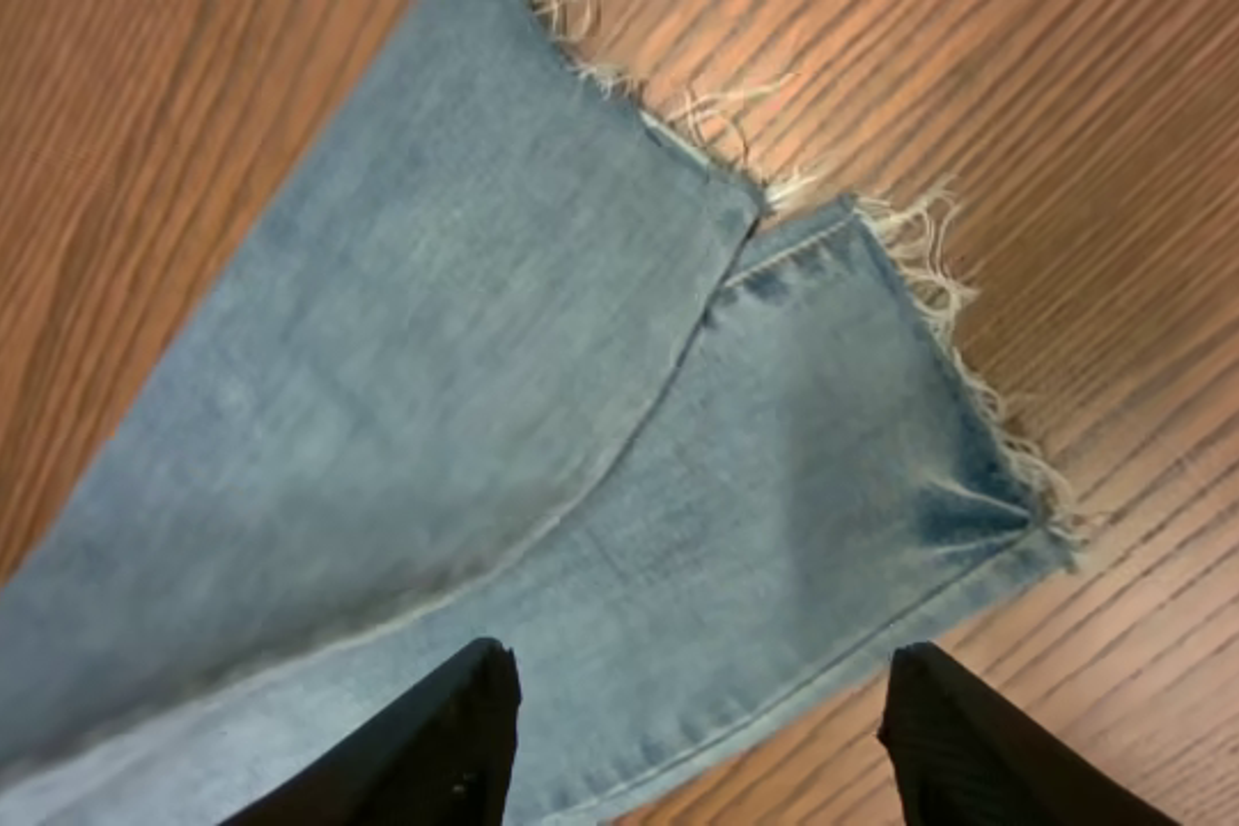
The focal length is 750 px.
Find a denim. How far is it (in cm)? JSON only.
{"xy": [540, 416], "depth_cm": 24.7}
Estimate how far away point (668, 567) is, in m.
0.251
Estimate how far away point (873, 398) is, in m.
0.223
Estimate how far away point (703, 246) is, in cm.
22.2
